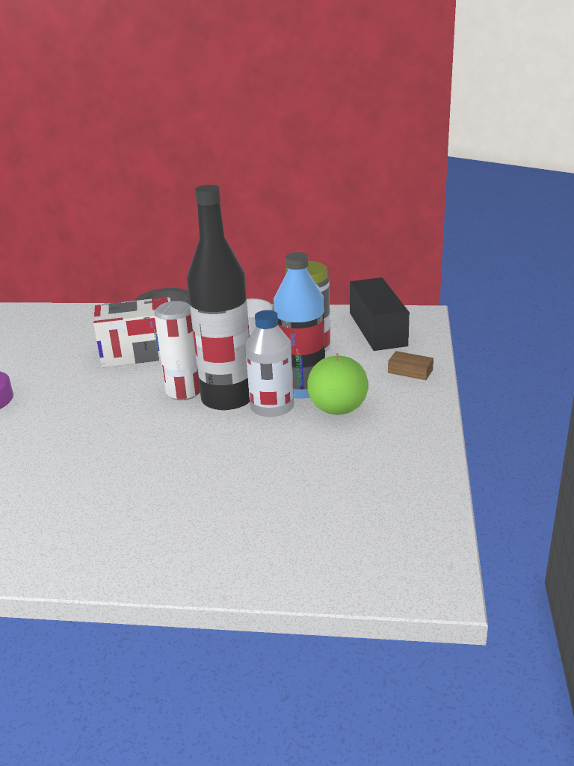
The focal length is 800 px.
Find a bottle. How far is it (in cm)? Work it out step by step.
Pixel: (269, 367)
Edge pixels: (266, 310), (272, 416)
Apparent size = √((272 − 266)² + (416 − 310)²) = 106 px
True size ≈ 14.6 cm
Distance from the camera = focal length × true size ÷ apparent size = 800 × 14.6 ÷ 106 = 110.2 cm
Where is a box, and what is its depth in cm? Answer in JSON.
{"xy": [379, 314], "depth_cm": 121.8}
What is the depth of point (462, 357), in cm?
252.1
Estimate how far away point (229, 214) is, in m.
1.703
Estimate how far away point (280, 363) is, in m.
1.059
